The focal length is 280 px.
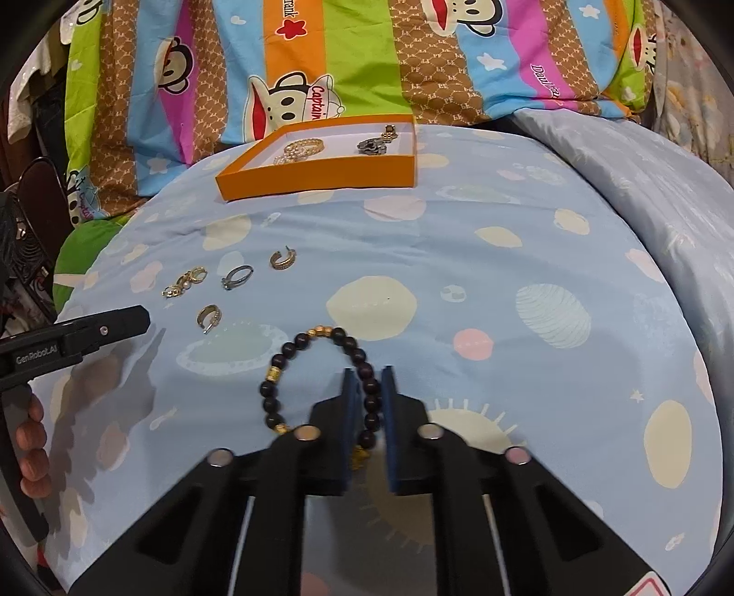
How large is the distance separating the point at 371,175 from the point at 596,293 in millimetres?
209

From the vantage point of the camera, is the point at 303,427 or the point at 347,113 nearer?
the point at 303,427

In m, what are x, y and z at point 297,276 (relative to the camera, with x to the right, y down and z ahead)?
(-0.046, -0.021, 0.181)

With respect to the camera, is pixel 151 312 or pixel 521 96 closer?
pixel 151 312

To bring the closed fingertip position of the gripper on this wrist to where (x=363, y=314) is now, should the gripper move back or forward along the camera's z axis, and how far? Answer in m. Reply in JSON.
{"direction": "forward", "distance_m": 0.025}

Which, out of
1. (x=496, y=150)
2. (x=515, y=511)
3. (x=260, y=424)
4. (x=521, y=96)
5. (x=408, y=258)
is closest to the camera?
(x=515, y=511)

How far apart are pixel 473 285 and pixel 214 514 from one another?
161 millimetres

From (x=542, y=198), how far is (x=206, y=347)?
30.2 centimetres

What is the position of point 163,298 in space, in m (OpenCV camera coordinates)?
(-0.168, -0.008, 0.189)

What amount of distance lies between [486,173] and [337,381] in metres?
0.26

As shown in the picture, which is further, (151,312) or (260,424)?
(151,312)

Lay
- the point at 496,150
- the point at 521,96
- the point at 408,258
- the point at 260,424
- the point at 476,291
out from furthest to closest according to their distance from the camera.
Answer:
the point at 521,96, the point at 496,150, the point at 408,258, the point at 476,291, the point at 260,424

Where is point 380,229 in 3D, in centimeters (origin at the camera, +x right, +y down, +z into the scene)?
(0.9, -5.8, 20.3)

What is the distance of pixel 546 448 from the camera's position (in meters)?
0.10

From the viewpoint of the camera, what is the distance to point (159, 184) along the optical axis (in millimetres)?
517

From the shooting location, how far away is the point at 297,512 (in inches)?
2.08

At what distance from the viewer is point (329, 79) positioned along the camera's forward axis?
1.429ft

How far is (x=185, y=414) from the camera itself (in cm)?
12.4

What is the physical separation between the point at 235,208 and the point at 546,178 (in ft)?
1.12

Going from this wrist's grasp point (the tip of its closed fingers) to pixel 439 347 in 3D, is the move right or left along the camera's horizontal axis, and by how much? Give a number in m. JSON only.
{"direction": "right", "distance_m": 0.033}

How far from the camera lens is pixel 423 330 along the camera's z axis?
143 millimetres

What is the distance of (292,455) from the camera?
0.07 m

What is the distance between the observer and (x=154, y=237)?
261 millimetres

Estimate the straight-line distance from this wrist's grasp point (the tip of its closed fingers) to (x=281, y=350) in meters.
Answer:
0.05

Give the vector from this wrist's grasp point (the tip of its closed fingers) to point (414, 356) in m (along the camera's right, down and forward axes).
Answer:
(0.021, -0.013, 0.005)

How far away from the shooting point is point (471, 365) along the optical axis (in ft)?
0.42

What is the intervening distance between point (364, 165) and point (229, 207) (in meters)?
0.15
